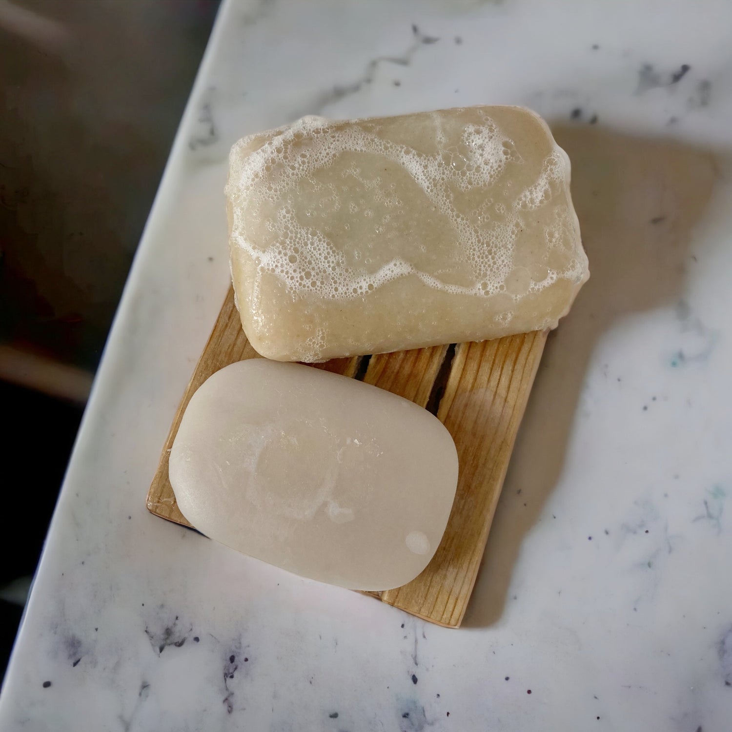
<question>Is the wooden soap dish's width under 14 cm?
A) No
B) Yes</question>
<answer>B)</answer>
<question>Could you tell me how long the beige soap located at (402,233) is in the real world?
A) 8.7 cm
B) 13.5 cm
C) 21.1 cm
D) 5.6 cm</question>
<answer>A)</answer>
